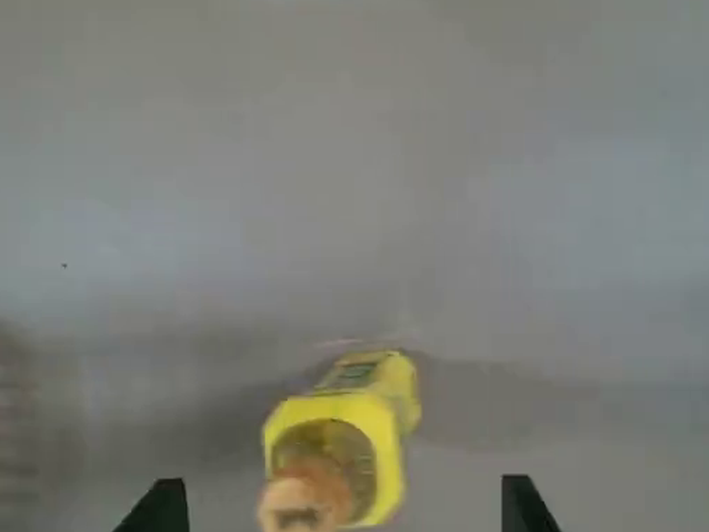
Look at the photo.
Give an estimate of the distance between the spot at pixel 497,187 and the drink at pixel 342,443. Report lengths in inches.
9.7 inches
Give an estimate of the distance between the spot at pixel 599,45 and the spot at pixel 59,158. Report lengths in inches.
16.9 inches
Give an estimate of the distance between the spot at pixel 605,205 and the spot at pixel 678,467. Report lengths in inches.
7.6 inches
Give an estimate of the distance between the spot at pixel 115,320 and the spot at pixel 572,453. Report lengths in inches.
14.5 inches
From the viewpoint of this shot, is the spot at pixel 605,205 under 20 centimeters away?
no
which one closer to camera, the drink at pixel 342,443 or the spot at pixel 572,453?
the drink at pixel 342,443
